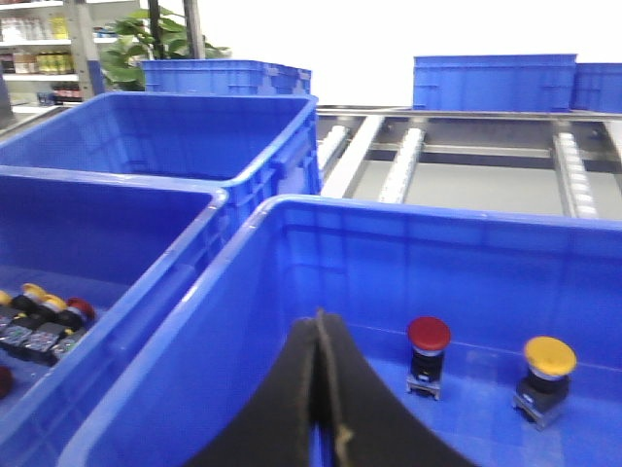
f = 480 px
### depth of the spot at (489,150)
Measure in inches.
I'd estimate 40.8 in.

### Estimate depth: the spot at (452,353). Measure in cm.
Close to 50.3 cm.

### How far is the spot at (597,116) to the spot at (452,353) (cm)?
It's about 76.8 cm.

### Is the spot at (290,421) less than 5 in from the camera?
yes

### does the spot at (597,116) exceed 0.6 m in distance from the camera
yes

